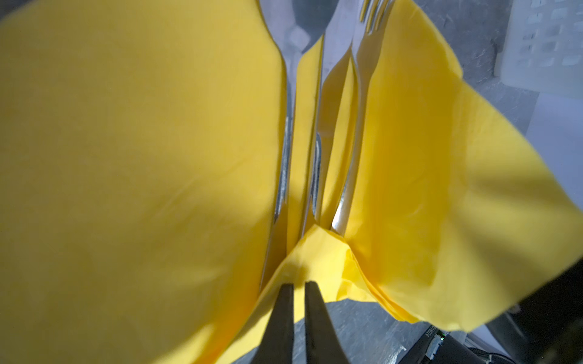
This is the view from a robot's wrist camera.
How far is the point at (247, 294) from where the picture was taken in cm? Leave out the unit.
9.7

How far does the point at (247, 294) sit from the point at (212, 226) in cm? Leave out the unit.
4.0

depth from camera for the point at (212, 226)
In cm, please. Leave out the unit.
7.9

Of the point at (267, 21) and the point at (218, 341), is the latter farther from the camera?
Yes

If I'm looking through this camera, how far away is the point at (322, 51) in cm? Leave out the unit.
8.7

